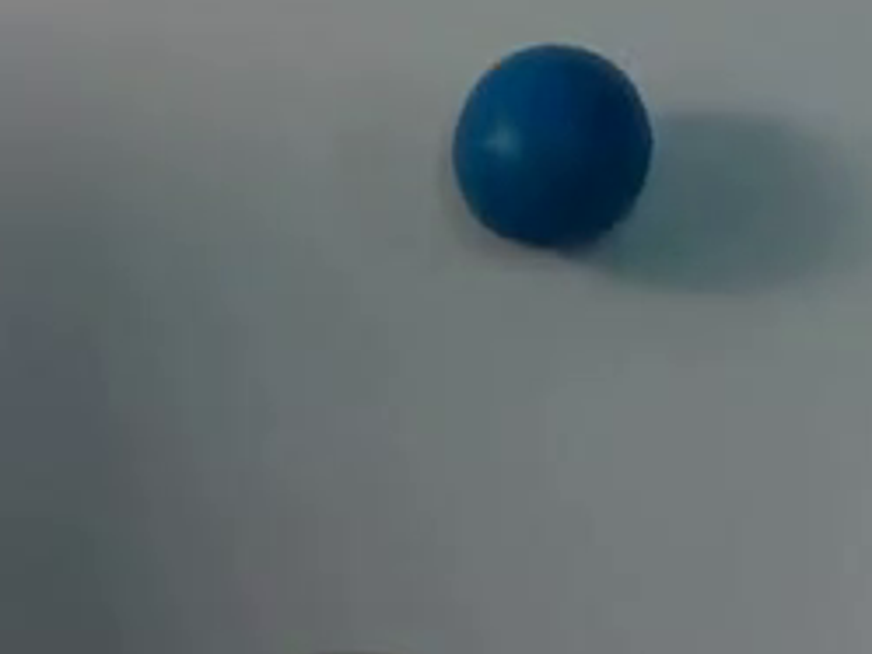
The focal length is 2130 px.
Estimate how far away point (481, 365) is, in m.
0.464
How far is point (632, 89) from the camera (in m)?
0.459
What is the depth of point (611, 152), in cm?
44.5
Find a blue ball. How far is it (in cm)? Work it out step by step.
Position in the image: (555, 141)
Edges: (553, 43), (553, 250)
Size in the image = 250 - 43 = 207 px
Physical size ≈ 4.4 cm
Distance = focal length × physical size / size in the image = 2130 × 4.4 / 207 = 45.3 cm
